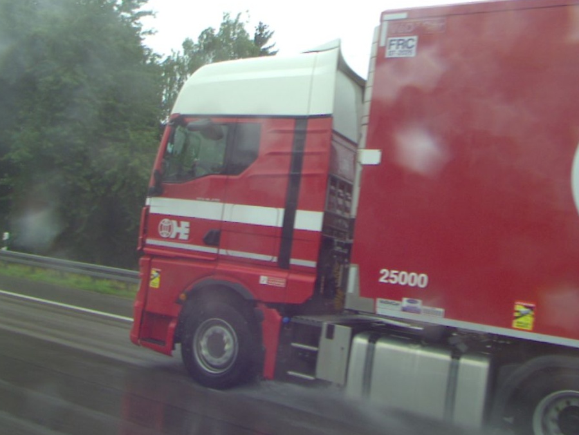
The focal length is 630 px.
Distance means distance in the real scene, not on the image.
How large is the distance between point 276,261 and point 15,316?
5.87 m

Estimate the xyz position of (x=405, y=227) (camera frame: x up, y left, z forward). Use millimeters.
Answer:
(-123, -1331, 7442)

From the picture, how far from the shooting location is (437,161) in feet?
20.0

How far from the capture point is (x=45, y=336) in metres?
8.82

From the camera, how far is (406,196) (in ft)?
22.2

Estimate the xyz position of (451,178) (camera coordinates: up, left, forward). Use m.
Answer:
(0.34, -1.50, 6.04)

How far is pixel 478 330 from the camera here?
18.8ft

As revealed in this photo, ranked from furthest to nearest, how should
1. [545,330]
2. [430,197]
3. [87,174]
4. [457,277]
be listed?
1. [87,174]
2. [430,197]
3. [457,277]
4. [545,330]

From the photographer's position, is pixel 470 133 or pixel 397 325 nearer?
pixel 470 133

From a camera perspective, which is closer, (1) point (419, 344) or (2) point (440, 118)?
(1) point (419, 344)

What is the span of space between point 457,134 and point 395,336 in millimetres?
1881

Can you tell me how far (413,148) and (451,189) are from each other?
1809 mm

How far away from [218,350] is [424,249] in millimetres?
2588

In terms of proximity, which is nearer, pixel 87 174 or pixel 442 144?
pixel 442 144

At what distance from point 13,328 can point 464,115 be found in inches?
270

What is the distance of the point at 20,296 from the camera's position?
13.7m

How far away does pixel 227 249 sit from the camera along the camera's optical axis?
7.14m

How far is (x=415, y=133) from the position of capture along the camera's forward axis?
307 inches

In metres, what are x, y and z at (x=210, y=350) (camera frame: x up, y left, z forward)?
(-1.46, 0.90, 7.16)

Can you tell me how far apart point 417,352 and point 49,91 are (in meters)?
24.3

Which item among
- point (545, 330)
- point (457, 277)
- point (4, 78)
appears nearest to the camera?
point (545, 330)

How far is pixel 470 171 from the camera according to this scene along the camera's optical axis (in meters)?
5.96

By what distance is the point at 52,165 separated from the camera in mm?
29555
